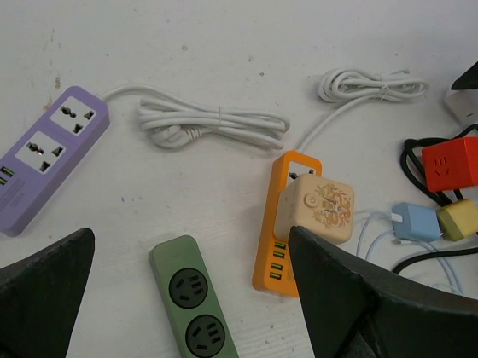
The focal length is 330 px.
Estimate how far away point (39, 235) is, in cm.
31.9
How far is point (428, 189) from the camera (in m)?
0.435
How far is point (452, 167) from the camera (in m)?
0.402
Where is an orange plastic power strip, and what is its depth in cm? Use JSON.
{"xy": [272, 263], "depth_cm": 33.5}
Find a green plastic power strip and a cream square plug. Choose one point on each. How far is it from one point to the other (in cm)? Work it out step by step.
Green plastic power strip: at (198, 314), depth ≈ 30.3 cm
Cream square plug: at (320, 210), depth ≈ 29.9 cm
Offset across the image ≈ 14.6 cm
Depth offset = 30.3 − 29.9 = 0.4 cm
Total distance = √(offset across the image² + depth offset²) = √(14.6² + 0.4²) = 14.6 cm
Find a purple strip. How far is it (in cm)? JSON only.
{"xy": [38, 161], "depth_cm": 31.2}
